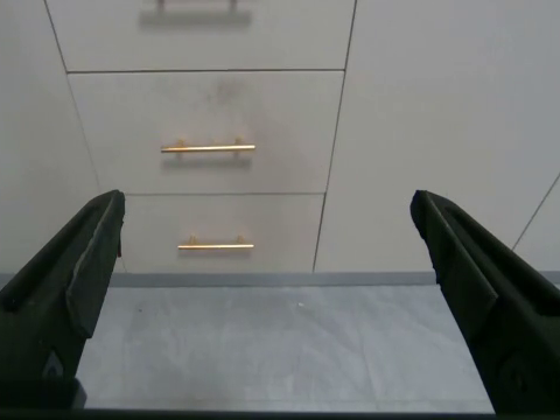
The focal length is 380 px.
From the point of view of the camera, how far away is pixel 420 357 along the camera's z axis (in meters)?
0.79

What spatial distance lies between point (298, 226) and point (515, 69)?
0.44m

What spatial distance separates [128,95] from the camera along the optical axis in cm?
56.3

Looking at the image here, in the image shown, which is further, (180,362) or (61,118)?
(180,362)

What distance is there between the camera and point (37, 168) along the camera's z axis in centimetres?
63.9

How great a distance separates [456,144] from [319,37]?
31.2cm

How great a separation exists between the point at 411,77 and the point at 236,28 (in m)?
0.27

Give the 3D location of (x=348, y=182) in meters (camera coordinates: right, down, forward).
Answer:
(0.122, -0.051, 0.719)

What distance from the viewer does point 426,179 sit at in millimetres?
728

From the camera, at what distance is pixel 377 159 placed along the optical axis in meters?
0.69

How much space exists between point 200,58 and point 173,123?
0.12 meters

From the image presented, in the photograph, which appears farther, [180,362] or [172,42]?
[180,362]

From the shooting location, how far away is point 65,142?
608mm

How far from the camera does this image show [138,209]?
2.362 ft

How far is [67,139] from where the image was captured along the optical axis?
0.60 metres

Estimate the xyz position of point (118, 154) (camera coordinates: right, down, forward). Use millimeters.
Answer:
(-279, -96, 632)
